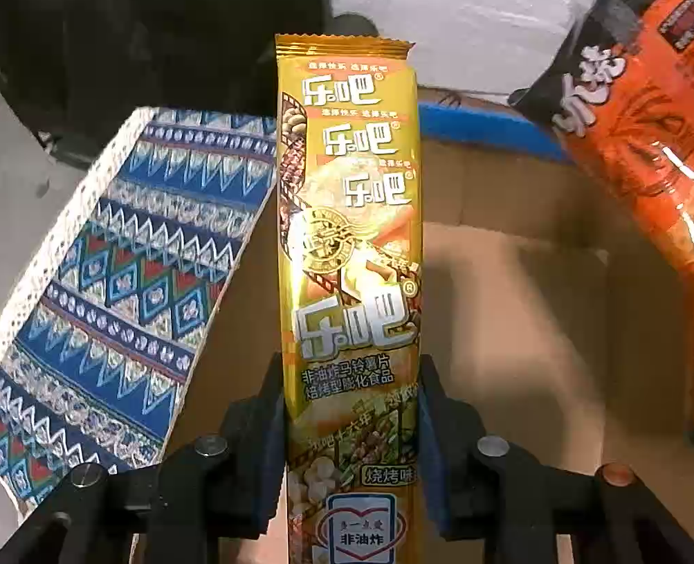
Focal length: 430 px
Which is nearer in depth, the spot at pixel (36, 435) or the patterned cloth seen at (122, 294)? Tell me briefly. The spot at pixel (36, 435) is closer.
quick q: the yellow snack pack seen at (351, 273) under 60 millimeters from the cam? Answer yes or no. No.
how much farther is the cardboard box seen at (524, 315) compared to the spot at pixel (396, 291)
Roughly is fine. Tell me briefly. About 180 millimeters.
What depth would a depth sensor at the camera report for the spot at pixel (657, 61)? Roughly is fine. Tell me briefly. Roughly 75 millimeters from the viewpoint.
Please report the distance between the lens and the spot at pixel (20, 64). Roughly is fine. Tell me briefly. The depth is 436 millimeters.
